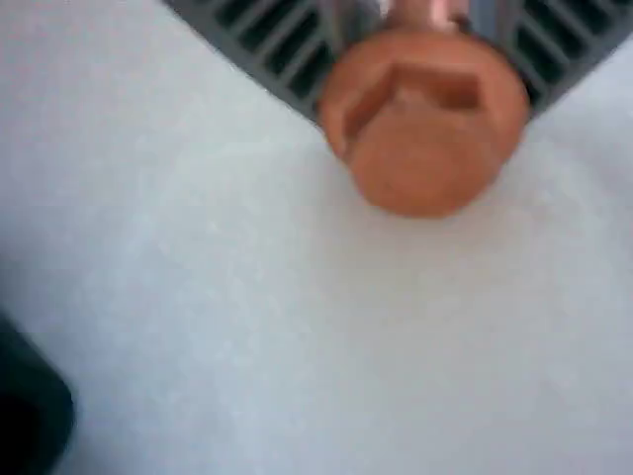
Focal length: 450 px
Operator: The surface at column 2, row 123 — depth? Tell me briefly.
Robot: The surface at column 2, row 123 sits 12.2 cm from the camera.
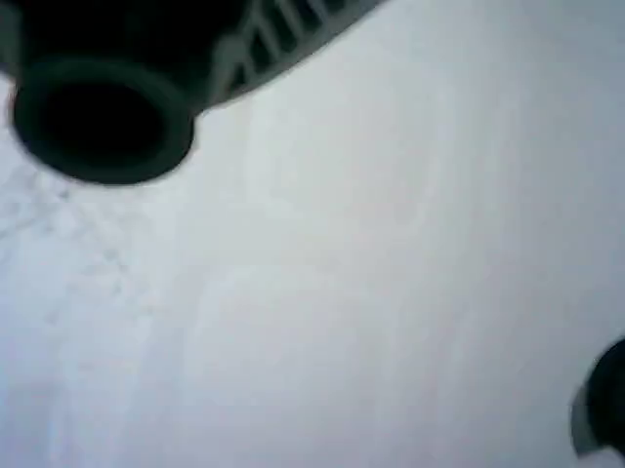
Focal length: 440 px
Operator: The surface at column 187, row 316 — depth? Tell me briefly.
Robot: The surface at column 187, row 316 sits 27.4 cm from the camera.
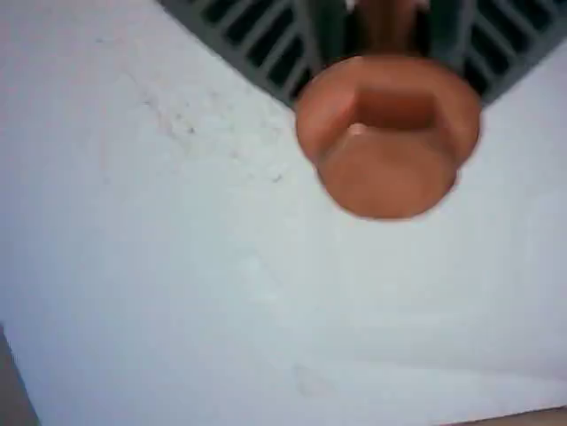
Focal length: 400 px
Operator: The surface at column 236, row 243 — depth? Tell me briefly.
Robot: The surface at column 236, row 243 sits 27.5 cm from the camera.
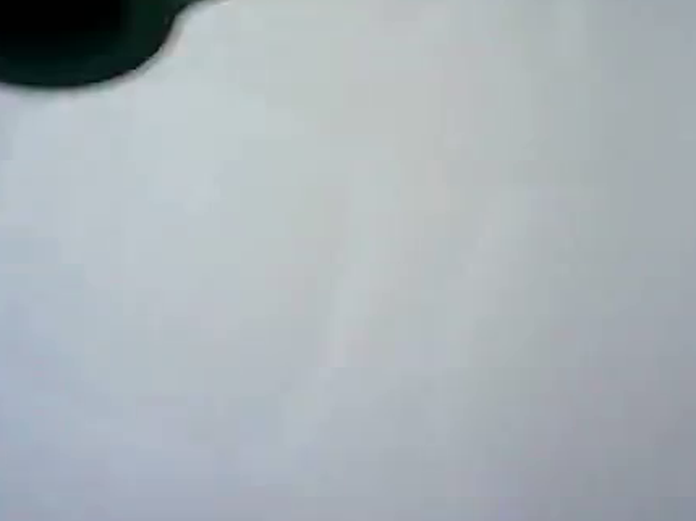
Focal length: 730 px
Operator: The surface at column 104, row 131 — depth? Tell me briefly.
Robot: The surface at column 104, row 131 sits 24.2 cm from the camera.
